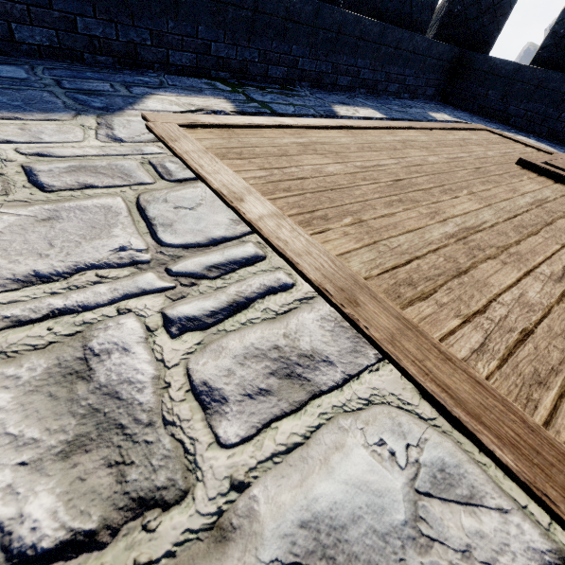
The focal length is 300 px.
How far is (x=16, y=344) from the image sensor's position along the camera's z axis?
30.9 inches

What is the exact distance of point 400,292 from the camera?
133 cm

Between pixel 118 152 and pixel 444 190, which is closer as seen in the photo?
pixel 118 152

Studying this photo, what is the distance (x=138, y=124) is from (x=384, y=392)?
2.37m

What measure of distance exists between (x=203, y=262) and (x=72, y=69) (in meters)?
3.14

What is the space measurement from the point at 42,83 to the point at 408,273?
3.12m

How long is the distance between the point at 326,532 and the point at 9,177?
71.4 inches

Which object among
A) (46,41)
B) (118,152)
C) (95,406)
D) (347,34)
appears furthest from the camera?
(347,34)

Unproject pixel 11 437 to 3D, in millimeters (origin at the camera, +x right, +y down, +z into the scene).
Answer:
(-581, 333, 629)

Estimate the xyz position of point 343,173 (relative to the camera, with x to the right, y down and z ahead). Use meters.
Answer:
(0.45, -0.82, 2.31)

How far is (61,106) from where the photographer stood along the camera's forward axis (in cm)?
214

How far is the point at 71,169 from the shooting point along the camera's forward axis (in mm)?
1517

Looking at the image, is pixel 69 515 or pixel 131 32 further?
pixel 131 32

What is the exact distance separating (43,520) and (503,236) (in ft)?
8.36

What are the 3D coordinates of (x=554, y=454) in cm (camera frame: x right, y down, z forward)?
(75, 48, 84)

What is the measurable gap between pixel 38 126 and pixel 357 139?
105 inches

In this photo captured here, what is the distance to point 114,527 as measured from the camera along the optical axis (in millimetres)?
558

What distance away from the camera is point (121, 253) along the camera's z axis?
1.13m

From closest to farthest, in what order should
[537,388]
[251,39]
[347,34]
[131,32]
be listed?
1. [537,388]
2. [131,32]
3. [251,39]
4. [347,34]

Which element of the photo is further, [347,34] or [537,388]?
[347,34]

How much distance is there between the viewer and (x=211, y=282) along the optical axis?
3.67 ft

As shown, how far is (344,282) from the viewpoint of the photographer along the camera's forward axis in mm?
1232

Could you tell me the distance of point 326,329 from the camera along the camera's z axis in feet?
3.49
